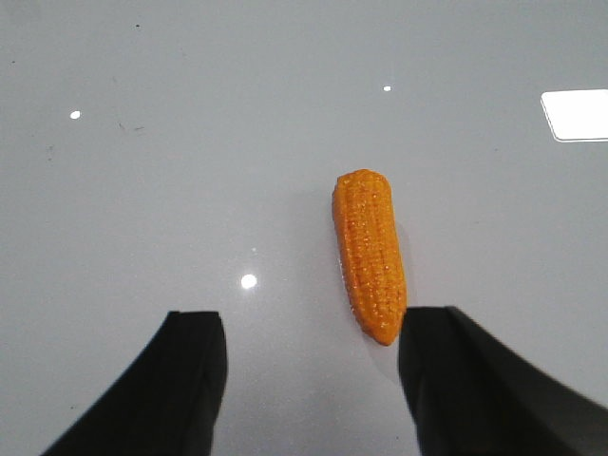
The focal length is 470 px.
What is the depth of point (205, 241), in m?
0.39
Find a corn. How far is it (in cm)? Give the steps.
Position in the image: (364, 218)
Opposite edges: (341, 262), (399, 253)
Size in pixels = √((399 − 341)² + (262 − 253)²) = 59 px
Physical size ≈ 4.0 cm
Distance from the camera = focal length × physical size / size in pixels = 470 × 4.0 / 59 = 31.9 cm
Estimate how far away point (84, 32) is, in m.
0.63
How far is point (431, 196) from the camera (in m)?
0.39
